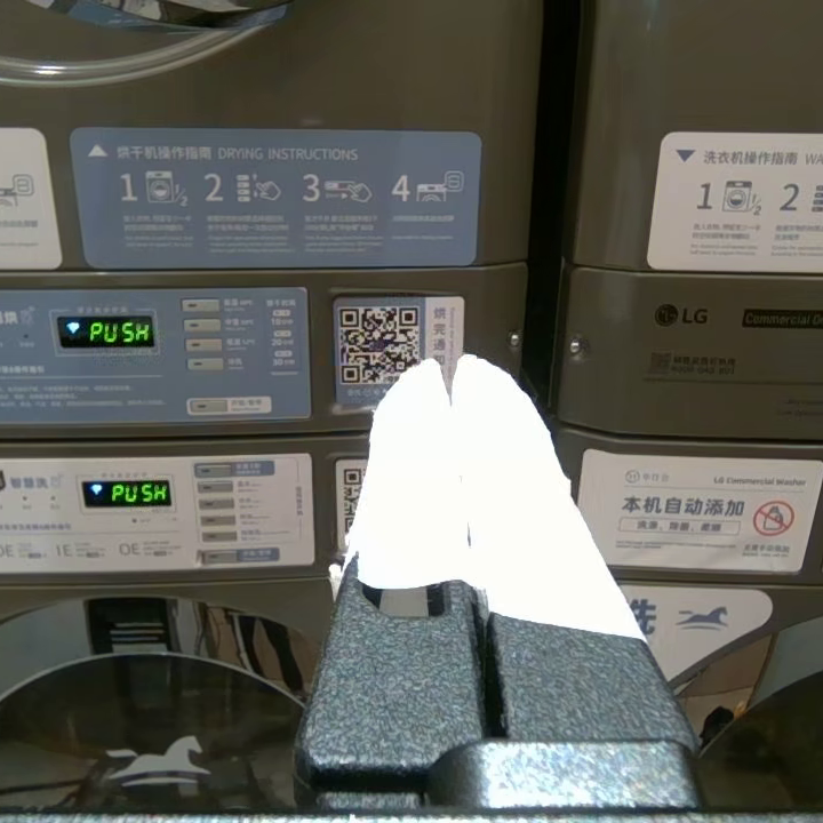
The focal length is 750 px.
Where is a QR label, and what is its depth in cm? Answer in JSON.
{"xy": [377, 327], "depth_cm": 57.7}
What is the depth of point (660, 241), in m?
0.543
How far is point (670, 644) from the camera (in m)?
0.666
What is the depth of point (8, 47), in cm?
50.0
